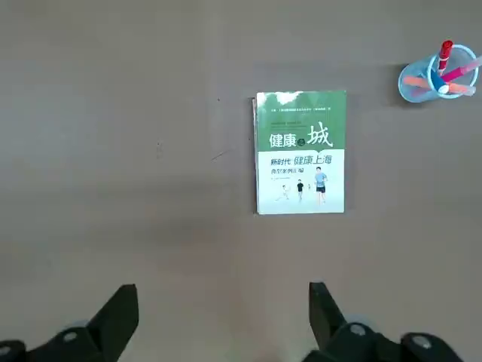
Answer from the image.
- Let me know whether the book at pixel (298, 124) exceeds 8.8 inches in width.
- no
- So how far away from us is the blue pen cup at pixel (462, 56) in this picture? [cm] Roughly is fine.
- 52 centimeters
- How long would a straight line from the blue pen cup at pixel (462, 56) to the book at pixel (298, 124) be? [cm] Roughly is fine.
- 32 centimeters
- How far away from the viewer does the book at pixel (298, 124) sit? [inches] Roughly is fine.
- 22 inches
